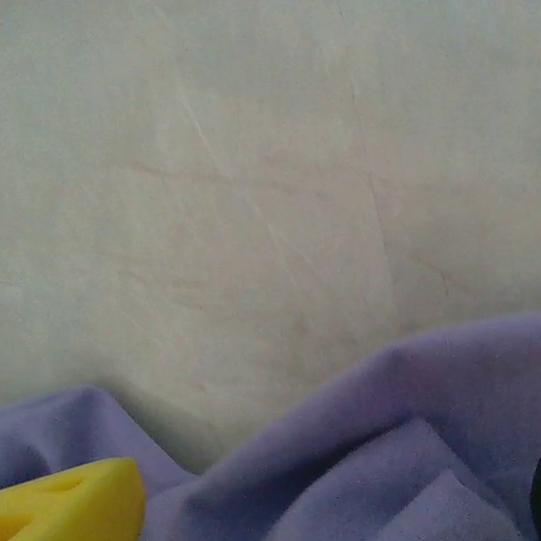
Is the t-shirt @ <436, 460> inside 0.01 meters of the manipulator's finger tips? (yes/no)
No.
